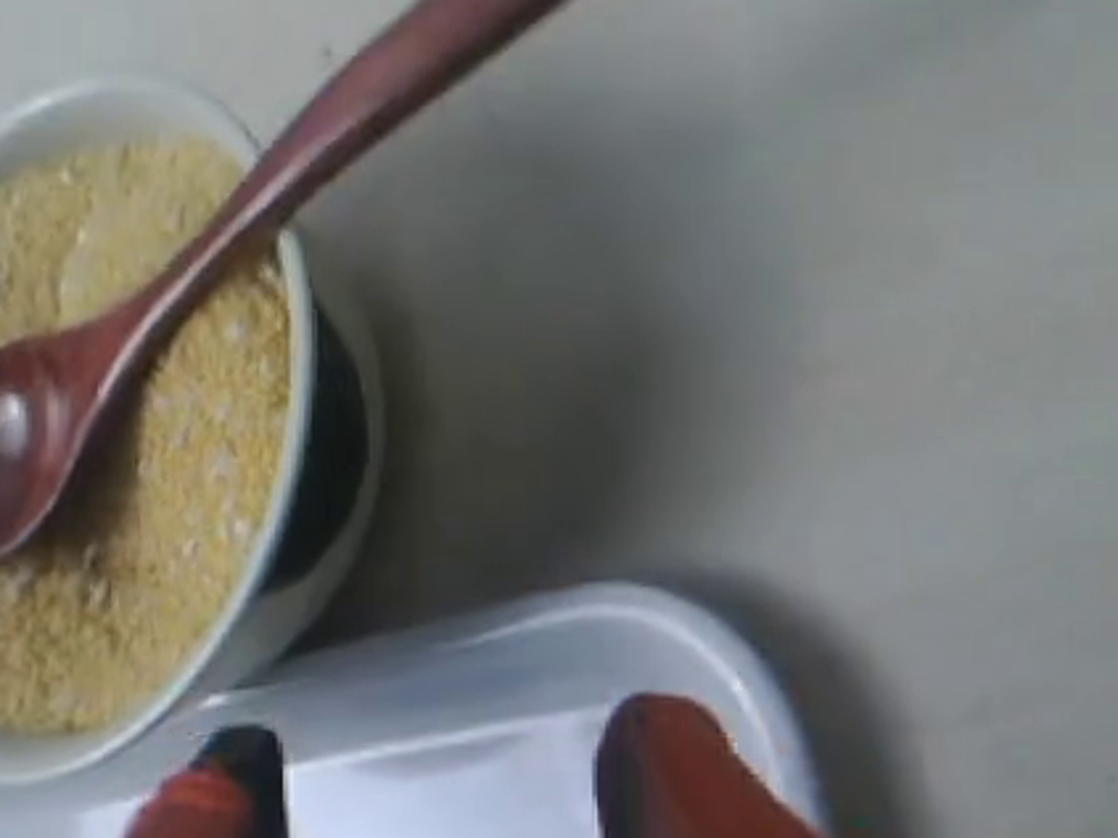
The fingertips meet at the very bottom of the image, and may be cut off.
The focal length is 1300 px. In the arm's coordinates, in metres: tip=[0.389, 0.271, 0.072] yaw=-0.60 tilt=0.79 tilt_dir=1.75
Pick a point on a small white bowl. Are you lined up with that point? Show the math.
Small white bowl: pixel (315, 522)
Where the gripper would land, going straight down: (788, 784)
Gap right in the picture ≈ -0.062 m
Gap up in the picture ≈ 0.039 m
Picture right, in the arm's axes = (cos(yaw), sin(yaw)) = (cos(-0.60), sin(-0.60)) = (0.825, -0.565)
Picture up, in the arm's axes = (-sin(yaw), cos(yaw)) = (0.565, 0.825)
Move = gap right × picture right + gap up × picture up = -0.062 × (0.825, -0.565) + 0.039 × (0.565, 0.825) = (-0.029, 0.067) m
Target = tip + move = (0.389, 0.271) + (-0.029, 0.067) = (0.360, 0.338) m
Length of the move = √((-0.029)² + 0.067²) = 0.073 m
Lined up (within 0.02 m)? 0.073 ≥ 0.02, so no
